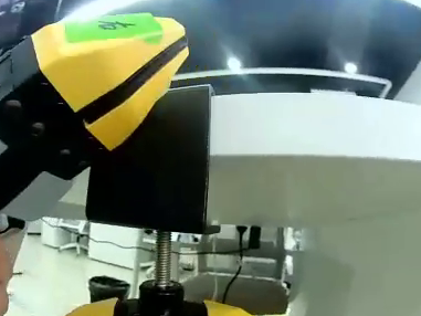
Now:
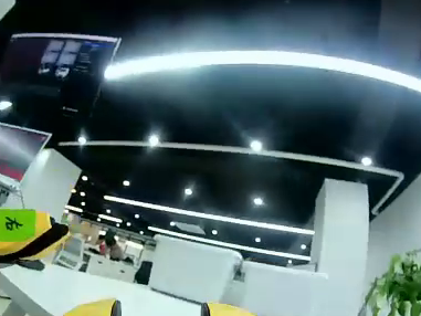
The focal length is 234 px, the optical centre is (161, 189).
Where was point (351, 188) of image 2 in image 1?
[341, 97]
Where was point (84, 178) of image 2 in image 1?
hidden
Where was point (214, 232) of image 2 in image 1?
hidden
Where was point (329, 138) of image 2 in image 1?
[309, 49]
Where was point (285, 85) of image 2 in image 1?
[253, 0]
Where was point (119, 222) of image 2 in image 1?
hidden
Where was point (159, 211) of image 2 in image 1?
hidden
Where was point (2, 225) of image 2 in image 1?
moved
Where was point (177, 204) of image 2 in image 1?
hidden
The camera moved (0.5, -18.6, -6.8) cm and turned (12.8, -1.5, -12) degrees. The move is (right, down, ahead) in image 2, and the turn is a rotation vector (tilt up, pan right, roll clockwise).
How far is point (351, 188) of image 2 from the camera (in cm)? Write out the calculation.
Same point in image 1: (341, 97)
Lens distortion: too large to triangulate
Depth ≈ 265.5 cm
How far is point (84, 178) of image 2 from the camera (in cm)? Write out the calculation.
Same point in image 1: hidden, so can't triangulate
Depth ≈ 603.3 cm
